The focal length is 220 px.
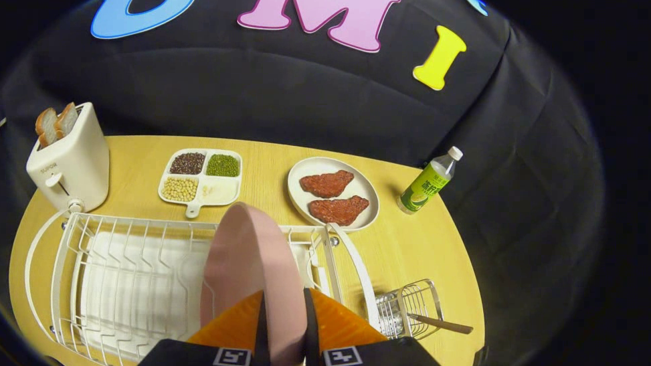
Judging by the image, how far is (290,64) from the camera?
447 millimetres

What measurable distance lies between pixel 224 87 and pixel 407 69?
0.51 m

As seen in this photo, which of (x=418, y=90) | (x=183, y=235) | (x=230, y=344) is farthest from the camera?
(x=418, y=90)

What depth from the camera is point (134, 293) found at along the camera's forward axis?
0.18 meters

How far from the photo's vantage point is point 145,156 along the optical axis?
38.2 centimetres

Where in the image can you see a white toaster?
[70,162]

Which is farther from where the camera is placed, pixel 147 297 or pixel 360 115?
pixel 360 115

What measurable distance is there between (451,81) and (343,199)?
64.2cm

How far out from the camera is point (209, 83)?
41.4 centimetres

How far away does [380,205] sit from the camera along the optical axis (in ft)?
1.69

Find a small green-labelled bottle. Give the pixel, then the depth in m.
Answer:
[428, 183], 0.460 m

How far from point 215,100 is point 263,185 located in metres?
0.28

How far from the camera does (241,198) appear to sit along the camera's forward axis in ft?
1.27

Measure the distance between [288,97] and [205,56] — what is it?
24.3 cm

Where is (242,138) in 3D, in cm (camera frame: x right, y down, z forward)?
(-22.8, -14.8, 57.5)

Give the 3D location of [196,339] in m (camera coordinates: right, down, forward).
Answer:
(-0.053, 0.078, 0.059)

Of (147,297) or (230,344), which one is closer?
(230,344)

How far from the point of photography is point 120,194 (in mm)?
287

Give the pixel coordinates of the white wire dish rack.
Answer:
(124, 283)

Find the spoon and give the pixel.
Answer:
(445,324)

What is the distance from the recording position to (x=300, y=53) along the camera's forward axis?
0.43 metres

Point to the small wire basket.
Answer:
(408, 306)

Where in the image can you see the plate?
(251,269)
